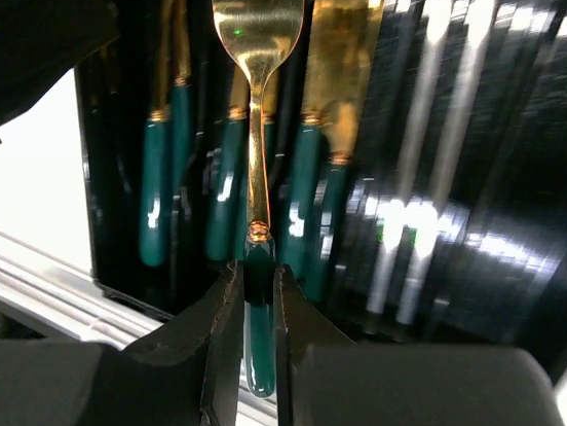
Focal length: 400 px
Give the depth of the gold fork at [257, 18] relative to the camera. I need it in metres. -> around 0.146 m
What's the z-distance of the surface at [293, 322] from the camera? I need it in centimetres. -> around 8.9 cm
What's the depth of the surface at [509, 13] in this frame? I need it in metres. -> around 0.143 m
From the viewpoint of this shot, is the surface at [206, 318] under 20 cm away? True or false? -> true
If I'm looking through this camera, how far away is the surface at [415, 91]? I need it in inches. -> around 6.4 in
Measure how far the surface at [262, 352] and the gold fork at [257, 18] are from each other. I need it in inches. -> around 4.8 in
